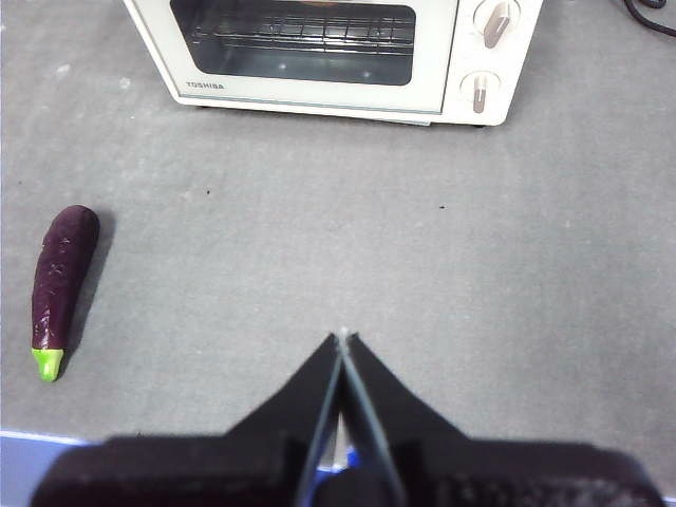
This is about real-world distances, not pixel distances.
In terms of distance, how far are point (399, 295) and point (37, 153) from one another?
1.458 feet

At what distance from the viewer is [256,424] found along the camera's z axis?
8.2 cm

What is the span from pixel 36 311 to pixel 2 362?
0.07 m

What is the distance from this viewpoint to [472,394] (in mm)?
406

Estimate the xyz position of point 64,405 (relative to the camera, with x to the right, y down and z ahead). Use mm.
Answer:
(-245, 134, 417)

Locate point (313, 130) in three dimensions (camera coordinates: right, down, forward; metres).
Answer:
(-0.038, -0.140, 0.548)

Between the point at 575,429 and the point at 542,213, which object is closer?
the point at 575,429

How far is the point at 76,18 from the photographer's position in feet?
2.16

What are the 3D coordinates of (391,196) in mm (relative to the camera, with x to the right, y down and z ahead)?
(47, -58, 502)

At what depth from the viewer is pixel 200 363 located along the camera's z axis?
1.408 ft

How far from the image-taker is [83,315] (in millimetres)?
454

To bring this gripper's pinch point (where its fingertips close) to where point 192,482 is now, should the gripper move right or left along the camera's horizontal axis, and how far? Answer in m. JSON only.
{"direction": "left", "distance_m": 0.017}

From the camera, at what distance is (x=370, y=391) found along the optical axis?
0.311 feet

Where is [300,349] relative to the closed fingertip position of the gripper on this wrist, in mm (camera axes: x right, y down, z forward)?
(-42, 62, 297)

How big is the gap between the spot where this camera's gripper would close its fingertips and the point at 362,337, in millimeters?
304

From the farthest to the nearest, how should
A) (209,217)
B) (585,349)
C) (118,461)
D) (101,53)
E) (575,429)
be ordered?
(101,53) > (209,217) > (585,349) > (575,429) > (118,461)

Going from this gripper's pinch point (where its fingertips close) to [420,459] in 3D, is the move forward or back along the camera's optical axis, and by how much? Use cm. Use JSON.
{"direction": "back", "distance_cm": 7.7}

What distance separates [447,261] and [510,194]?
105 millimetres

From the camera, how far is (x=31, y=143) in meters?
0.56

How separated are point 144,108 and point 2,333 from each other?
291 mm

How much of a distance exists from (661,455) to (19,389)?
545 mm

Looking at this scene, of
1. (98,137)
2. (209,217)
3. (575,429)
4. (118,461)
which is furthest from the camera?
(98,137)

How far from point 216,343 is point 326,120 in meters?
0.28

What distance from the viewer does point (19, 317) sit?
45.5 centimetres

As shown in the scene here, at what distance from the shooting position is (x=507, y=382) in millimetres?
409

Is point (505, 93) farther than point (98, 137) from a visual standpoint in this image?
No

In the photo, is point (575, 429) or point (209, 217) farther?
point (209, 217)
